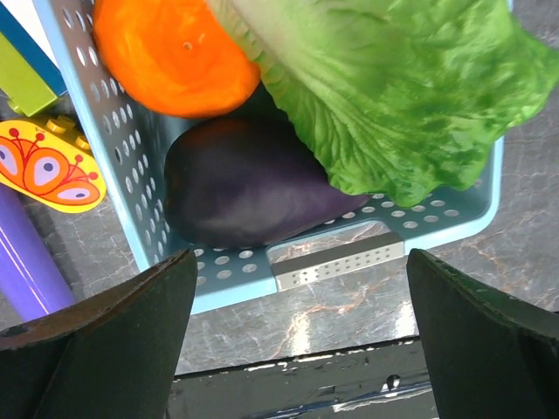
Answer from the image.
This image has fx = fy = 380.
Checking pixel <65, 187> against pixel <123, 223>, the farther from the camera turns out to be pixel <65, 187>.
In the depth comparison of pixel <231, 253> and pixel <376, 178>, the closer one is pixel <376, 178>.
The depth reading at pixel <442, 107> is 5.5 in.
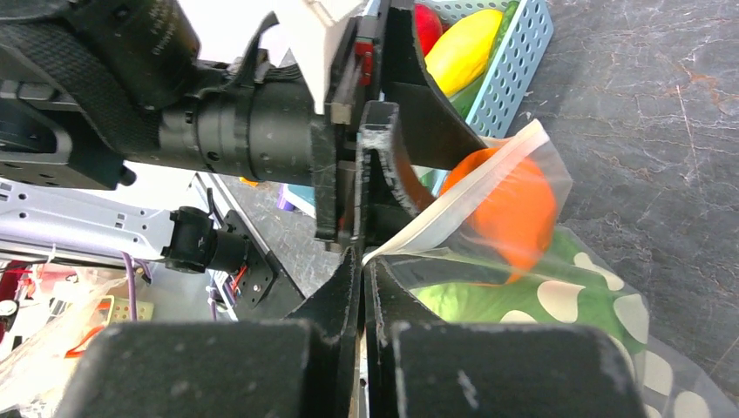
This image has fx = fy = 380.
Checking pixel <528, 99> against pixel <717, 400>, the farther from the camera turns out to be pixel <528, 99>.
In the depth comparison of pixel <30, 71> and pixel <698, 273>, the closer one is pixel <30, 71>.
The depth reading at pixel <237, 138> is 6.5 in.
